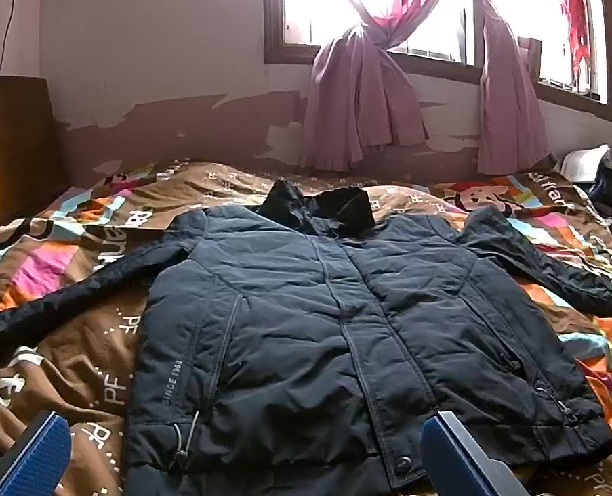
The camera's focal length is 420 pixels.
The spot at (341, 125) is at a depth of 58.3 in.
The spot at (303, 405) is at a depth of 13.2 in.
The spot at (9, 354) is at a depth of 16.5 in.
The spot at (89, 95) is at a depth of 55.8 in.
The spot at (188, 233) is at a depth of 26.9 in.
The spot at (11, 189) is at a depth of 41.5 in.
